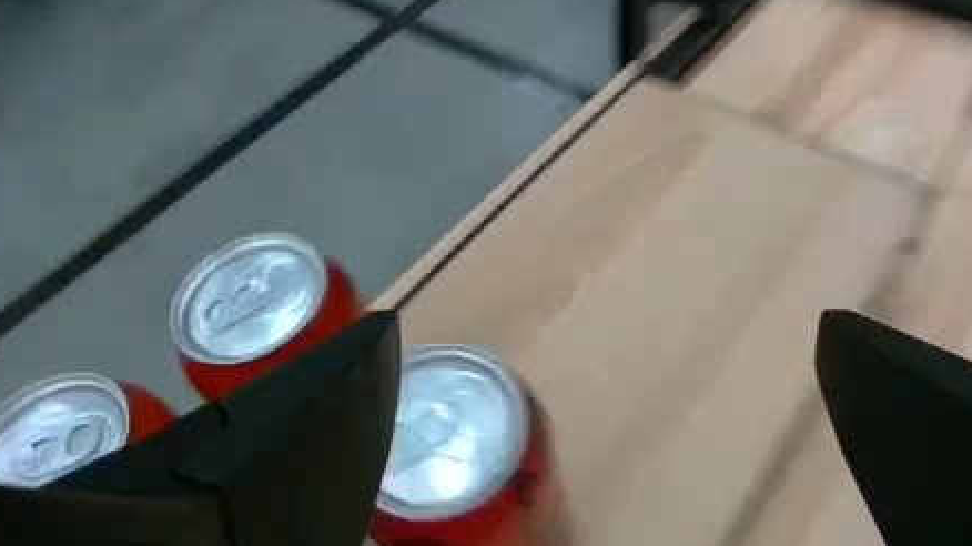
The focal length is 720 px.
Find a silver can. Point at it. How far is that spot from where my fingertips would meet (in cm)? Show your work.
Where the fingertips would meet: pixel (610, 344), depth ≈ 11.0 cm
Silver can: pixel (249, 298), depth ≈ 24.5 cm
Forward = object depth - fingertip depth = 24.5 - 11.0 = 13.5 cm
Right of the fingertips ≈ -11.0 cm
Down from the fingertips ≈ 0.8 cm
Distance = √(forward² + right² + down²) = √(13.5² + (-11.0)² + 0.8²) = 17.4 cm
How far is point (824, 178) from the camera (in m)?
0.42
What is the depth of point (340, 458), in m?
0.08
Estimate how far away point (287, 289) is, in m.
0.25
